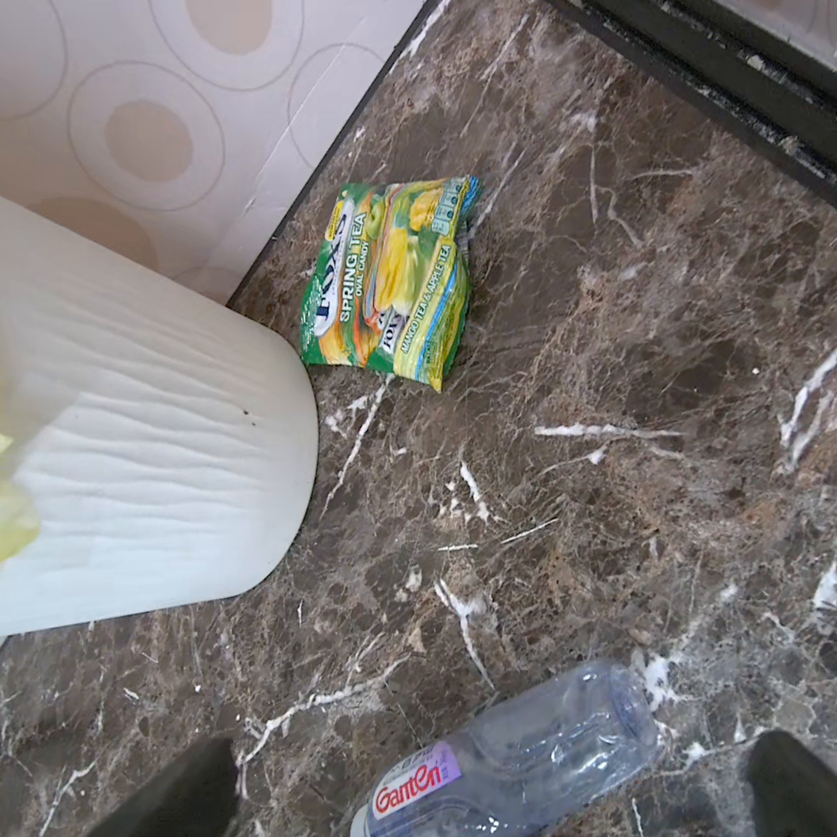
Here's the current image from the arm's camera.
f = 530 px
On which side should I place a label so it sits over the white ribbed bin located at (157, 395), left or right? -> Left
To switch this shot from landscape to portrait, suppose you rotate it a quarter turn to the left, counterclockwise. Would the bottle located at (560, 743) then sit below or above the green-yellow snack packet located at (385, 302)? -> Above
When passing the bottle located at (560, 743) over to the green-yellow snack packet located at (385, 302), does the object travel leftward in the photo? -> Yes
